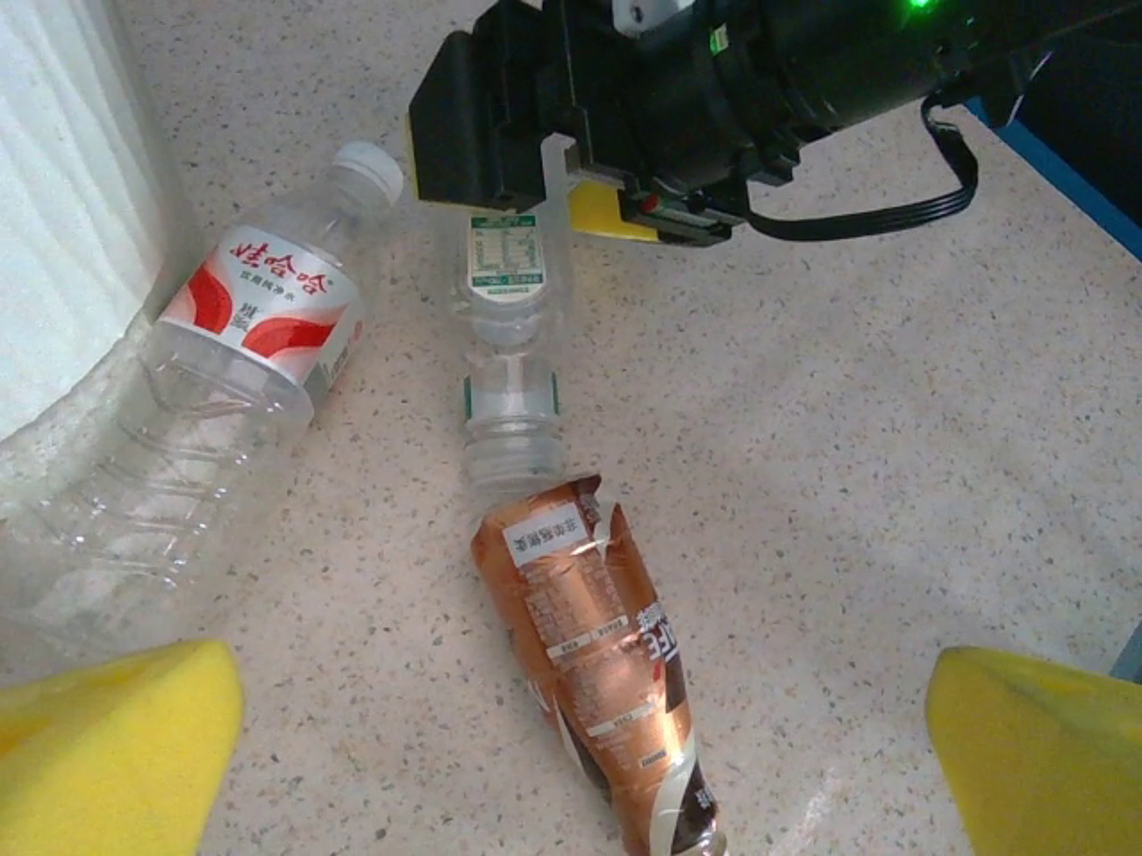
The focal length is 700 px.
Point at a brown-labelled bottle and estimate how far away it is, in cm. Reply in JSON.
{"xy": [598, 698], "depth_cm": 23.8}
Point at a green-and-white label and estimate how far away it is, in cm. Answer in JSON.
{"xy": [507, 259], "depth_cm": 28.4}
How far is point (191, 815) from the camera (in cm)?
8.4
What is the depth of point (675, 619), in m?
0.30
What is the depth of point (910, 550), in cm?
33.8
